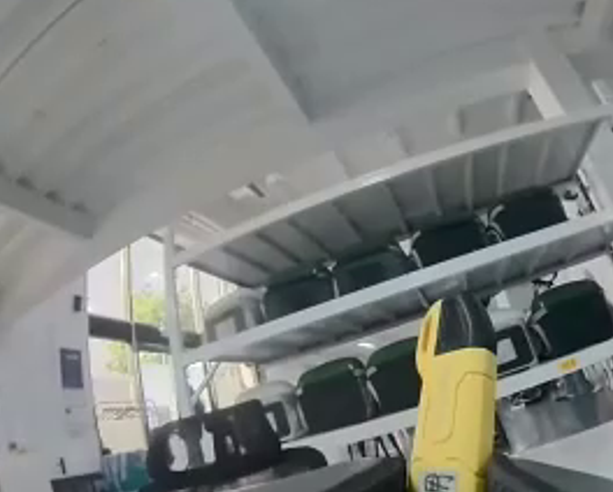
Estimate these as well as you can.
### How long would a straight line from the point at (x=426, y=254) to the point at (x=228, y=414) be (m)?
Around 0.885 m.

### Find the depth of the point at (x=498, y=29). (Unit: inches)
Approximately 75.0 in.

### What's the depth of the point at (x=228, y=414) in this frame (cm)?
Close to 94.1 cm.

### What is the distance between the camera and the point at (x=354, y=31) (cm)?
That's 196.9 cm.

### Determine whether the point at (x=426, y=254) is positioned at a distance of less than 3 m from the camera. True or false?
true

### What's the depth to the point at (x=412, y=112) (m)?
Looks like 2.208 m.

